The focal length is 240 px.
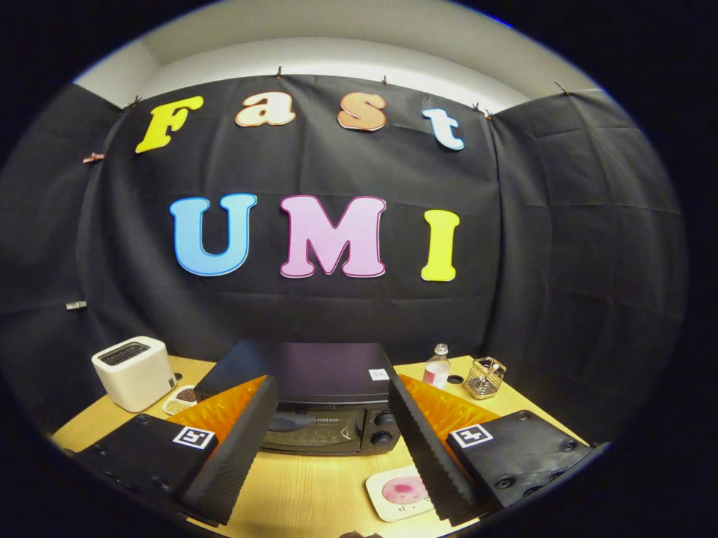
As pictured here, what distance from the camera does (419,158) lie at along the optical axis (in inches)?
36.41

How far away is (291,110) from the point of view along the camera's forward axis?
0.782 meters

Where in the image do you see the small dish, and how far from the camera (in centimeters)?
(181, 401), 38.0 centimeters

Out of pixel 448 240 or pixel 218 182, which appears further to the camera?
pixel 448 240

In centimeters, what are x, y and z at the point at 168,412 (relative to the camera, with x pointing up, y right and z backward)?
(-37.0, -41.4, -32.4)

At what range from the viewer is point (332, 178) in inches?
32.61

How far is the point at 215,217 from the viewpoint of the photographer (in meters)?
0.735

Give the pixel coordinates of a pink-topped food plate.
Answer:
(399,493)

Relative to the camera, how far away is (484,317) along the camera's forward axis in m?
1.036

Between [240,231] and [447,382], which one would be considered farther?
[240,231]

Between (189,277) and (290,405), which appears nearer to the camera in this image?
(290,405)

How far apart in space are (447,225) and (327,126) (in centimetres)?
66.1

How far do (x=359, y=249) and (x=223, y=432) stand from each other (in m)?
0.805

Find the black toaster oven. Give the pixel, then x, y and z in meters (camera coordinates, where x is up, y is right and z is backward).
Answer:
[325,403], at (-0.211, -0.041, -0.285)

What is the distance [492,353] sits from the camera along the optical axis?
102.3 cm

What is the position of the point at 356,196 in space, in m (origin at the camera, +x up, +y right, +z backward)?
(0.298, -0.005, -0.850)

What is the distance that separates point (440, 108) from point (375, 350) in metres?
1.325

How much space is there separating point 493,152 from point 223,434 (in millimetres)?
1481

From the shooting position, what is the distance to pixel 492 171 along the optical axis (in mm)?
1038

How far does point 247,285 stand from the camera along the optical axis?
0.771m
